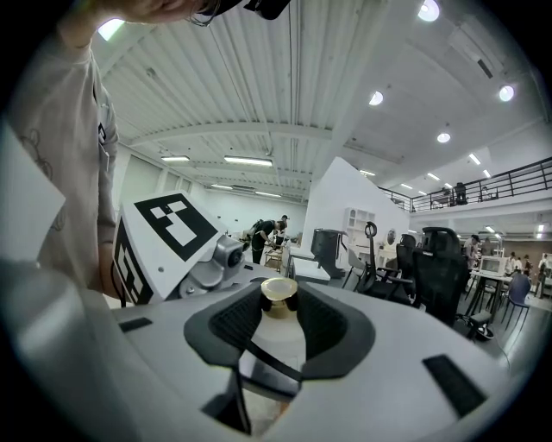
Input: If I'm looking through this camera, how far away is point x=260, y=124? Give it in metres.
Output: approx. 1.87 meters
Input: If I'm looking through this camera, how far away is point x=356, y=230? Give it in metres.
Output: approx. 3.71 meters
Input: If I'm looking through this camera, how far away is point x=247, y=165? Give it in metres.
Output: approx. 3.84 meters
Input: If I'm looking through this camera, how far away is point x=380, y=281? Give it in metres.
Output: approx. 1.31 meters
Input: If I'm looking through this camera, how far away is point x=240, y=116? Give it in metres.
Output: approx. 1.80 meters
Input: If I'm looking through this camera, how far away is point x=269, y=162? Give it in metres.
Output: approx. 2.71 meters
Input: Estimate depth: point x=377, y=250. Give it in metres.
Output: approx. 3.66 meters
